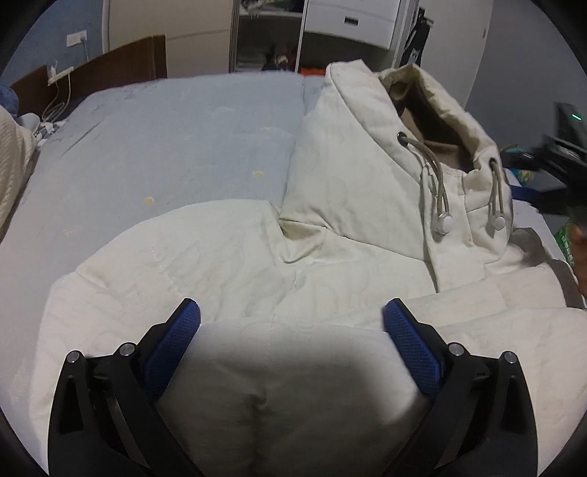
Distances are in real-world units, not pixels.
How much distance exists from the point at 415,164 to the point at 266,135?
0.626ft

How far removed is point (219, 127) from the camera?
0.272m

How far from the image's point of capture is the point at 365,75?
6.19 inches

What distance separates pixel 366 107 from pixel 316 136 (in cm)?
4.7

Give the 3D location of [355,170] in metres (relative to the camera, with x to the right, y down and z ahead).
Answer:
(0.040, -0.046, 0.139)

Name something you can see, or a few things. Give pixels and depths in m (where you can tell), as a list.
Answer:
- pale blue bed [165,146]: 0.237 m
- brown headboard [109,73]
- cream hooded jacket [228,264]

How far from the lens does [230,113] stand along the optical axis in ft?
1.006

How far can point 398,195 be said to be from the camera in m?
0.133

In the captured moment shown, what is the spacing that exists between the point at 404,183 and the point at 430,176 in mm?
23

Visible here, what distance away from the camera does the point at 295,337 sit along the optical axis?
97mm

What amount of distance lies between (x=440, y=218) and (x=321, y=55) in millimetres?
1742

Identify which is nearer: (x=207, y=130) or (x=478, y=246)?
(x=478, y=246)

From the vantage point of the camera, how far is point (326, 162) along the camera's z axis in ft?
0.480

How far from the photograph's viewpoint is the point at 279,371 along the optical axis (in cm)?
8.5

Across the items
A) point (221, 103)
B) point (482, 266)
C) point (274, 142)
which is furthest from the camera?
point (221, 103)

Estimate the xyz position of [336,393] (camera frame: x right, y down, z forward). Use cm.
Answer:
(1.7, 6.2, 7.6)

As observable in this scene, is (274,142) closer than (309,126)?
No

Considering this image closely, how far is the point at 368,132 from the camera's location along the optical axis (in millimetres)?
141
